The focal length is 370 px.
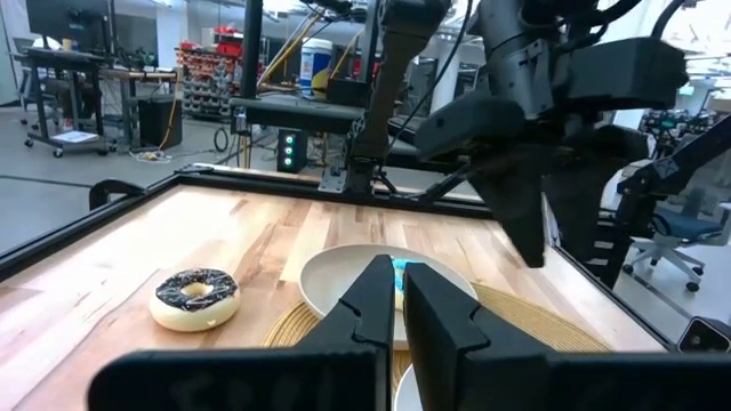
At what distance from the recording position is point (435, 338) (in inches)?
2.82

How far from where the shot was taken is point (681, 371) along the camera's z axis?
36 millimetres

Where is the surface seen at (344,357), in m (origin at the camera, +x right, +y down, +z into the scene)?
(-0.002, 0.014, 0.035)

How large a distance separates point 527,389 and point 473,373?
0.59 inches

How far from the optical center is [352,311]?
2.81 inches

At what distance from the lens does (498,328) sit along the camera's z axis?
0.065 m

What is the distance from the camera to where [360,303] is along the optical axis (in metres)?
0.075

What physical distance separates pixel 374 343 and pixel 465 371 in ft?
0.049

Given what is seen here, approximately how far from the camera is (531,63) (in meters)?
0.218

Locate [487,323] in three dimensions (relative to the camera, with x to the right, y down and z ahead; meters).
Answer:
(0.022, 0.021, 0.067)

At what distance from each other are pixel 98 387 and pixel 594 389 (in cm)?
4.8

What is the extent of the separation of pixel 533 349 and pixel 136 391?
5.3 cm

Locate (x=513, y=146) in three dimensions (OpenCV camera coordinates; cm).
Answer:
(8.6, -3.7, 21.9)

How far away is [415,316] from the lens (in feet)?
0.281

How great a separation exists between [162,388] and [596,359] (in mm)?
42

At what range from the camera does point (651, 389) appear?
0.118ft

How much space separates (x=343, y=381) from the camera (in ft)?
0.115

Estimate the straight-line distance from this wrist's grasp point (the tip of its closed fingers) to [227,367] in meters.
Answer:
0.079

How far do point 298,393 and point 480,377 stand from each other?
0.029 m
